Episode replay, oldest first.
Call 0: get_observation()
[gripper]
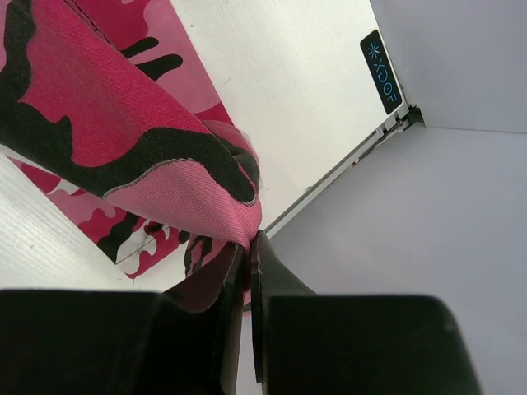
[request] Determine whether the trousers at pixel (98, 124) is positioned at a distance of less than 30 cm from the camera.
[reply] yes
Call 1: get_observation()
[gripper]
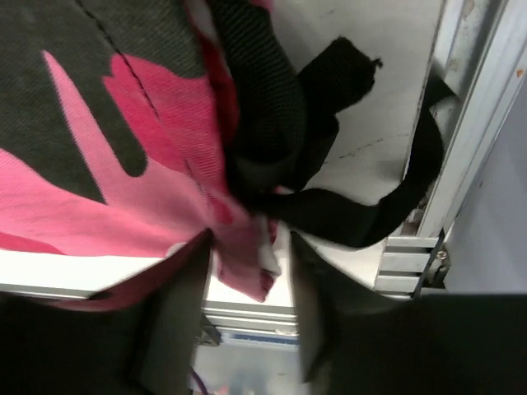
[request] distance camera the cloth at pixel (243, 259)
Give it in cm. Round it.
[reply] The depth is 14 cm.
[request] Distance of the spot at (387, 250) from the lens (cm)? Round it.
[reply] Somewhere near 18 cm.
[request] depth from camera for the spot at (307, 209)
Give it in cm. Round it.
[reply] I'd say 11 cm.
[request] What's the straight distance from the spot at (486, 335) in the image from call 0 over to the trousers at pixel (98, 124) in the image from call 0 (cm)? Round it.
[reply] It's about 30 cm.
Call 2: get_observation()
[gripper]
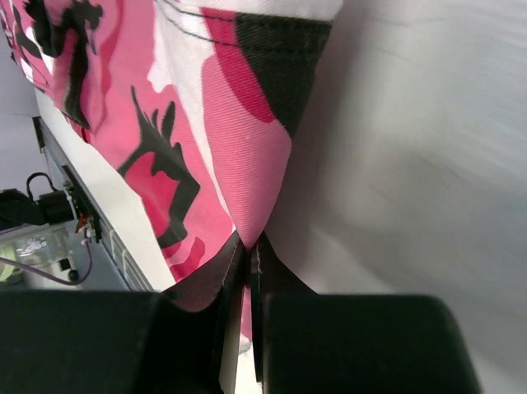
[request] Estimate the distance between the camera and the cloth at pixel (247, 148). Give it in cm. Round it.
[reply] 11 cm.
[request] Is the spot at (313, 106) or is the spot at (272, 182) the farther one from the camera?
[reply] Looks like the spot at (313, 106).
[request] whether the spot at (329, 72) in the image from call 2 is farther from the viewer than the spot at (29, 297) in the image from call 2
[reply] yes
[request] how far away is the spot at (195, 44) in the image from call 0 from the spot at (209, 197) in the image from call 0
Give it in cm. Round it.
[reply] That's roughly 25 cm.
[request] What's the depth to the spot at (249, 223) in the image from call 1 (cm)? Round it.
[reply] About 12 cm.
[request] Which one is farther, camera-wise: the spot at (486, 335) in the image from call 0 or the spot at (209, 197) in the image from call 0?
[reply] Probably the spot at (486, 335) in the image from call 0.
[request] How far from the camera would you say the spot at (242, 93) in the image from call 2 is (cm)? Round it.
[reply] Somewhere near 10 cm.
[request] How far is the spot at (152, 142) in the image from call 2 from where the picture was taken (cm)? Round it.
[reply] Looks like 26 cm.
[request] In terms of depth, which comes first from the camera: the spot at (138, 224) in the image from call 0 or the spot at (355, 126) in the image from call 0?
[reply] The spot at (138, 224) in the image from call 0 is closer to the camera.
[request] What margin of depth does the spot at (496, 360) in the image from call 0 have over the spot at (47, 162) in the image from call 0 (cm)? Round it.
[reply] Something like 8 cm.
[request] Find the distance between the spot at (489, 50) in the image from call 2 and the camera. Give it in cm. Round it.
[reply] The depth is 9 cm.
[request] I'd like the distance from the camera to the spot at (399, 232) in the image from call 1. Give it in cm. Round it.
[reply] 17 cm.
